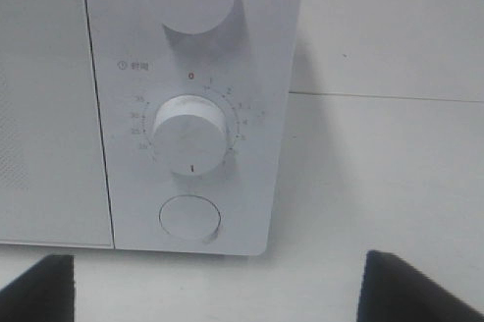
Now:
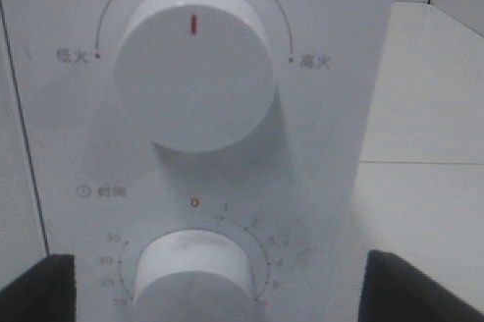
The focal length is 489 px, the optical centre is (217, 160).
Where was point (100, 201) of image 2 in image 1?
[132, 72]
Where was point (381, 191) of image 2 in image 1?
[356, 119]
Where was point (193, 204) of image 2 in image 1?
[190, 77]
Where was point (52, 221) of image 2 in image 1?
[101, 85]
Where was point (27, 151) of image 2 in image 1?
[89, 36]
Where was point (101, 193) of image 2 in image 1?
[133, 67]
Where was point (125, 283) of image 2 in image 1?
[146, 132]
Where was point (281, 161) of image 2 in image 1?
[245, 48]
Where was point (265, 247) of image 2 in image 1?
[236, 110]
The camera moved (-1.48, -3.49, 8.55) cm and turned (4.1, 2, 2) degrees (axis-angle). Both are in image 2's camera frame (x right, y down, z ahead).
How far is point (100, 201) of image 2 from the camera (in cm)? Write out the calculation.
Same point in image 1: (132, 72)
Lens distortion: small
With the camera's turn undone = (132, 72) rotated by (-4.1, -2, -2) degrees = (113, 111)
Shift in y = 111 - 201 = -90 px
Pixels from centre = 111 - 160 = -49 px
Depth = (focal length * move down - pixels from centre * move ahead) / shift = (489 * (-3.49) - (-49) * 8.55) / (-90) = (-1706.61 - (-418.95)) / (-90) = -1287.66 / (-90) = 14.3 cm
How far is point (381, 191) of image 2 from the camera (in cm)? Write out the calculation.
Same point in image 1: (356, 119)
Lens distortion: small
With the camera's turn undone = (356, 119) rotated by (-4.1, -2, -2) degrees = (336, 150)
Shift in x = 336 - 381 = -45 px
Pixels from centre = 336 - 217 = 119 px
Depth = (focal length * move right - pixels from centre * move ahead) / shift = (489 * (-1.48) - 119 * 8.55) / (-45) = (-723.72 - 1017.45) / (-45) = -1741.17 / (-45) = 38.7 cm
